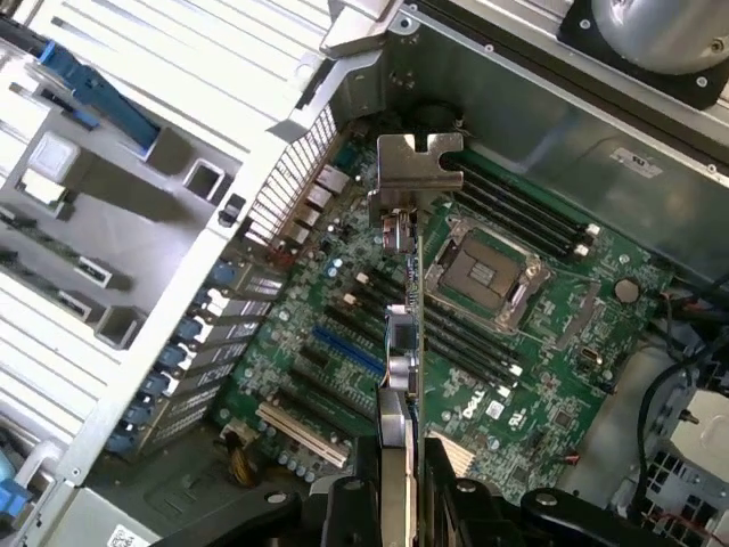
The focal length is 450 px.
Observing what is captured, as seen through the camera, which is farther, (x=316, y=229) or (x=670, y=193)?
(x=316, y=229)

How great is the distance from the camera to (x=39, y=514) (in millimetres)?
243

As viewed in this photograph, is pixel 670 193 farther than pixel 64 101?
No

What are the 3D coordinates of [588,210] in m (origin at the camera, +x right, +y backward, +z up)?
(0.191, -0.379, 0.058)

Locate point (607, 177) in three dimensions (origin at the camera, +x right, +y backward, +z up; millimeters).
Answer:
(170, -309, 71)

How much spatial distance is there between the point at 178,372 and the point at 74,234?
0.233 metres

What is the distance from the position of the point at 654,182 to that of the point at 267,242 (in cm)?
26.8

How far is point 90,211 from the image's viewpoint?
0.427 metres

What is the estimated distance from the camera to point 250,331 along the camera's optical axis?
1.237 feet

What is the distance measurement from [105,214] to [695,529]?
53.9 cm

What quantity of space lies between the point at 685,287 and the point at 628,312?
0.184ft

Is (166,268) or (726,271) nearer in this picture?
(726,271)

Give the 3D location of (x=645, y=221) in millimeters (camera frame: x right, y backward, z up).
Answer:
(215, -339, 44)

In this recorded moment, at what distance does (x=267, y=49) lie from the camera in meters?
0.447

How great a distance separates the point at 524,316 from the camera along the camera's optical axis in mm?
380

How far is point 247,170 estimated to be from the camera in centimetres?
25.2

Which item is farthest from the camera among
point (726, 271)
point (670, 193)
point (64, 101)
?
point (64, 101)

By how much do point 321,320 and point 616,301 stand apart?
0.827ft

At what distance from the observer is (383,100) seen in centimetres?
33.9

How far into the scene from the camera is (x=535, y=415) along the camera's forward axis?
372 millimetres

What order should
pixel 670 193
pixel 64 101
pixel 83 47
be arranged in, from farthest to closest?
pixel 83 47 → pixel 64 101 → pixel 670 193

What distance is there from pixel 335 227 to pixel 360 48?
6.37 inches

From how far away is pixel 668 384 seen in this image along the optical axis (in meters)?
0.367
